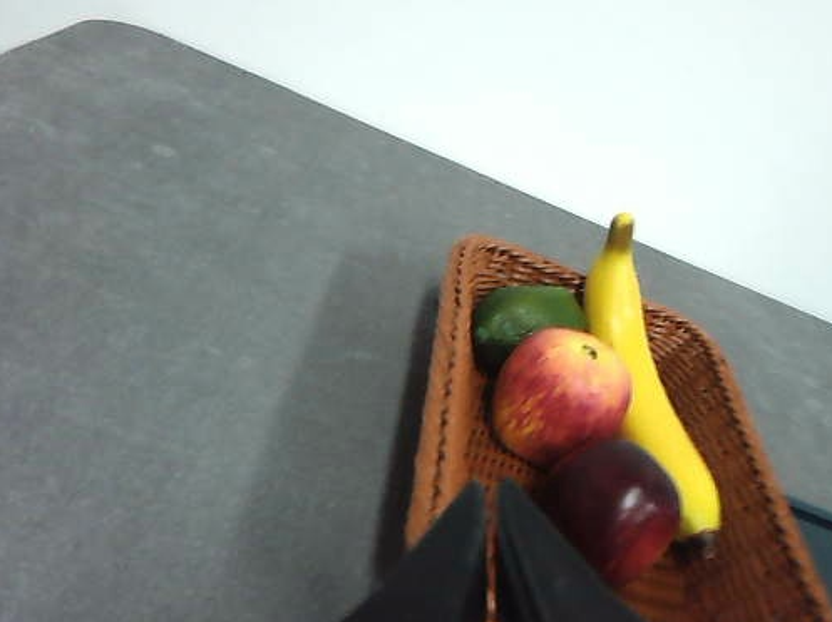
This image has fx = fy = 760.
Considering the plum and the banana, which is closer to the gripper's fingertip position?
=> The plum.
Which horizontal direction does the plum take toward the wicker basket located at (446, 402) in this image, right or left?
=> Left.
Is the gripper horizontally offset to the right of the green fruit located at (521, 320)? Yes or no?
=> No.
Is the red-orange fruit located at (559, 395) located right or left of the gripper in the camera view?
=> Right.
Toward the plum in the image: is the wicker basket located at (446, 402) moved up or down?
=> Down.
